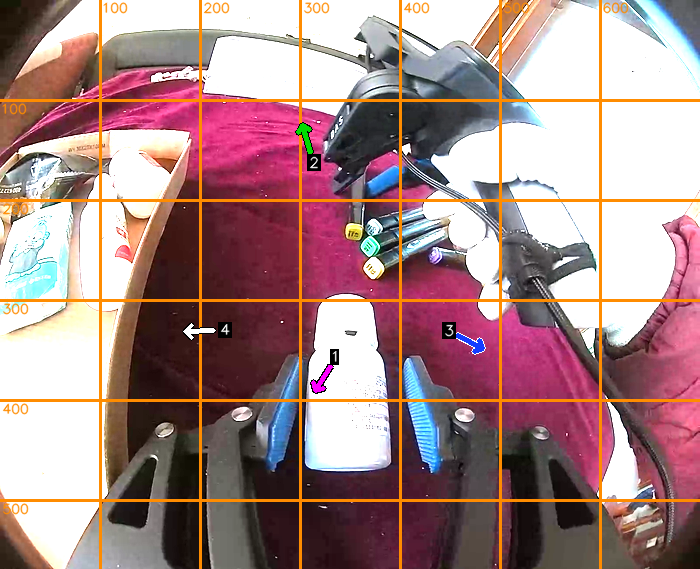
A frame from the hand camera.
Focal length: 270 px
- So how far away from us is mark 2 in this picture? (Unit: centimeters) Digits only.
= 31.0
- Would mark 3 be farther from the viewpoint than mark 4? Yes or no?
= yes
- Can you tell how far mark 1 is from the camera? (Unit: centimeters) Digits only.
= 9.7
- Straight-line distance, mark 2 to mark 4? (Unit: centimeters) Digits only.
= 32.0
